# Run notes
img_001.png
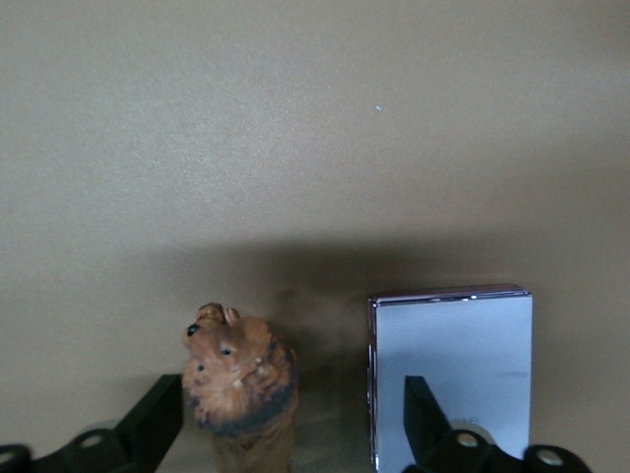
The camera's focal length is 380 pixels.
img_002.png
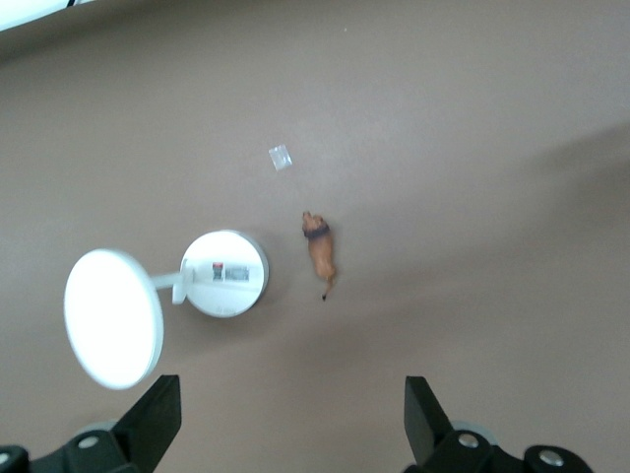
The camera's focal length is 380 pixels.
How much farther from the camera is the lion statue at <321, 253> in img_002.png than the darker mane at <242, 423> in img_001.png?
39.4 cm

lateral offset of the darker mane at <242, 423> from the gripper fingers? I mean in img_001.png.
1.2 cm left

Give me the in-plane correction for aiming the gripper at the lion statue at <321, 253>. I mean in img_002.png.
1.4 cm right and 1.6 cm up

